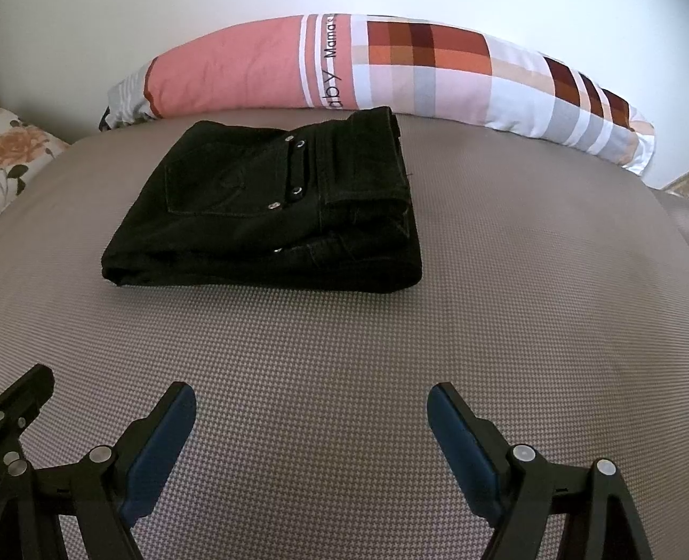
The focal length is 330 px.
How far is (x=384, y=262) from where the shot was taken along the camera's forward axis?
21.1cm

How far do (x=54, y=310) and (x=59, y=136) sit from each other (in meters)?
0.74

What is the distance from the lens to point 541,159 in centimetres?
38.4

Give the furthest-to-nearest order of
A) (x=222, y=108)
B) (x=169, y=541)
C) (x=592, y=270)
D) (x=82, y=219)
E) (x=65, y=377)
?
(x=222, y=108)
(x=82, y=219)
(x=592, y=270)
(x=65, y=377)
(x=169, y=541)

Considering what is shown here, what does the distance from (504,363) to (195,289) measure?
223 millimetres

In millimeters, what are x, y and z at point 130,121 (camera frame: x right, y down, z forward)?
(-399, -315, 481)

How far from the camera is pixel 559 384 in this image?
17.8 centimetres

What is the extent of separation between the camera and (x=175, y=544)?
0.11m

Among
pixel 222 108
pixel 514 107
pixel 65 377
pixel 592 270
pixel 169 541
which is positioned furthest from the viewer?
pixel 222 108

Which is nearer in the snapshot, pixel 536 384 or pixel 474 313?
pixel 536 384

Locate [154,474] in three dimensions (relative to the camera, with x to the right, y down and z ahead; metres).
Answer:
(-0.049, 0.051, 0.065)

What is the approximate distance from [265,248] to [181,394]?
0.14 m

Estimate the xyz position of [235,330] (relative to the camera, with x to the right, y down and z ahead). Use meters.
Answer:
(-0.071, 0.033, 0.205)

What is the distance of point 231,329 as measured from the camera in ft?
0.68

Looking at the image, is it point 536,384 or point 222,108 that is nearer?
point 536,384

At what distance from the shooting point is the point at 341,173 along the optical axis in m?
0.26

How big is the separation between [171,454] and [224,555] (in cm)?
9.6

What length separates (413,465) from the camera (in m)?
0.15

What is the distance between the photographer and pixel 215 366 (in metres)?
0.19

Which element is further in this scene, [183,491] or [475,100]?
[475,100]

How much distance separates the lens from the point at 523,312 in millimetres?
216

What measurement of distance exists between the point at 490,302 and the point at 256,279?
6.60 inches

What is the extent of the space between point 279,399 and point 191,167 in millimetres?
231
